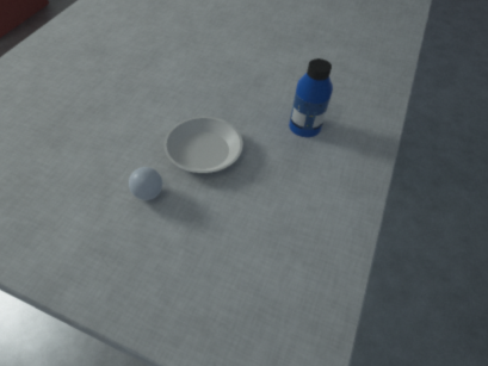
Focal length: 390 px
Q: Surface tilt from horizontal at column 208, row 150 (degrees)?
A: roughly 0°
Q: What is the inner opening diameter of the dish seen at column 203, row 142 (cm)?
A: roughly 10 centimetres
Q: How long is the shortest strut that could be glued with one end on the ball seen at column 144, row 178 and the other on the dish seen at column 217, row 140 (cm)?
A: roughly 3 centimetres
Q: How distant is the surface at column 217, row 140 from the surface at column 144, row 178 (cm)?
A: roughly 14 centimetres
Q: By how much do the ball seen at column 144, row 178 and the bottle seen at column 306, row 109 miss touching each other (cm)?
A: roughly 22 centimetres
